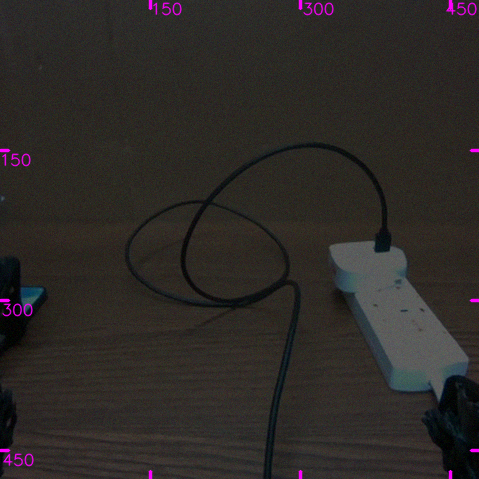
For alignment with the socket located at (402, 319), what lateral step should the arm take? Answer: 14.7 centimeters to the right
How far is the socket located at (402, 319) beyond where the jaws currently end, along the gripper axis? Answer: 23.9 centimeters
